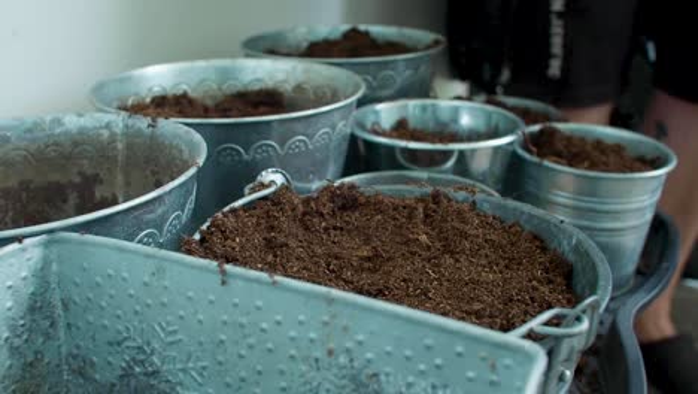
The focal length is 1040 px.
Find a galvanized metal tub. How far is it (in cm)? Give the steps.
Position in the image: (252, 136)
Edge pixels: (91, 94), (348, 133)
Size in the image = sqrt((348 - 91)^2 + (133 - 94)^2) = 260 px
Physical size: about 26.8 cm
Depth = focal length * physical size / size in the image = 1040 * 26.8 / 260 = 107.2 cm
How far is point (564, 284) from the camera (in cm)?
92.1
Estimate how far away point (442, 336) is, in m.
0.716
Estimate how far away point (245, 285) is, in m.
0.759
